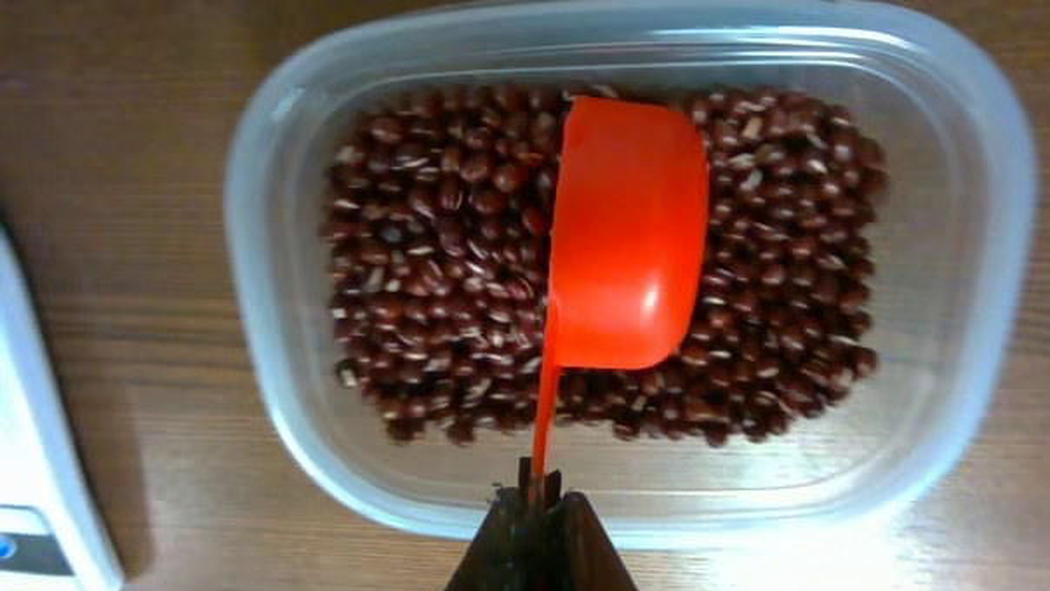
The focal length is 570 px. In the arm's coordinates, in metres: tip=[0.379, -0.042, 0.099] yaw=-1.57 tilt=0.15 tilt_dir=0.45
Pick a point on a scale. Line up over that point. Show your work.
Scale: at (59, 565)
Where the gripper would land: (568, 369)
Offset right in the picture ~ -0.209 m
Offset up in the picture ~ -0.106 m
Picture right, in the arm's axes = (cos(yaw), sin(yaw)) = (cos(-1.57), sin(-1.57)) = (0.001, -1.000)
Picture up, in the arm's axes = (-sin(yaw), cos(yaw)) = (1.000, 0.001)
Move = offset right * picture right + offset up * picture up = -0.209 * (0.001, -1.000) + (-0.106) * (1.000, 0.001) = (-0.106, 0.209) m
New position = tip + move = (0.379, -0.042) + (-0.106, 0.209) = (0.273, 0.167) m
Length of the move = sqrt((-0.106)**2 + 0.209**2) = 0.234 m
Already lined up (within 0.02 m)? 0.234 >= 0.02, so no
